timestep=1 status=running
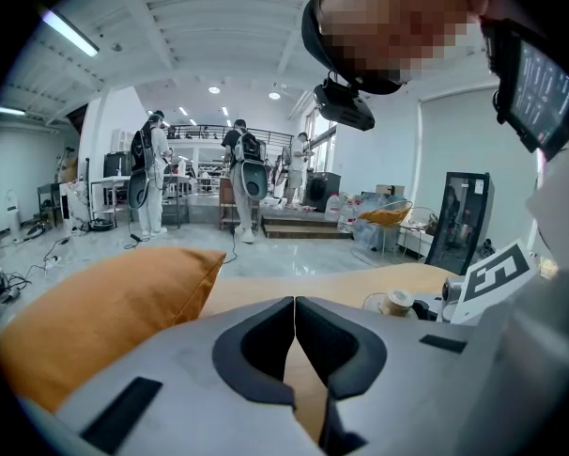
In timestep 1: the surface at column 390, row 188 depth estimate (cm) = 184
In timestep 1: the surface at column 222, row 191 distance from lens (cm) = 179
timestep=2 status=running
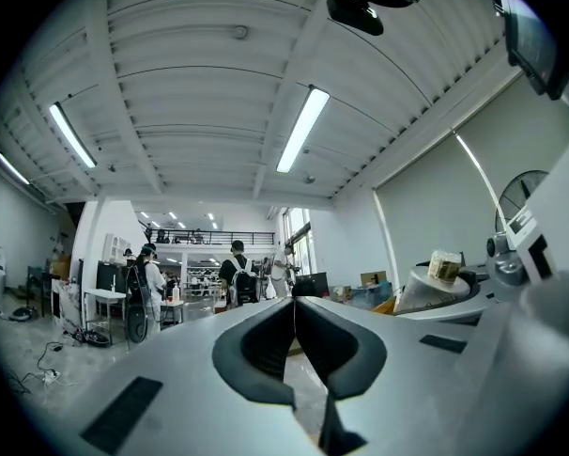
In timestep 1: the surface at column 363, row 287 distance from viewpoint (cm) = 25
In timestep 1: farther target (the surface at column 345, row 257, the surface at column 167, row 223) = surface at column 167, row 223
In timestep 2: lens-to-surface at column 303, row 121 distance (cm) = 117
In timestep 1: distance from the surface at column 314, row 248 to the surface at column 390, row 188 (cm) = 155
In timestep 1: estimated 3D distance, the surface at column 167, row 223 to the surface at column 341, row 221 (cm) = 273
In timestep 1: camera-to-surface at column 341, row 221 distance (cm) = 217
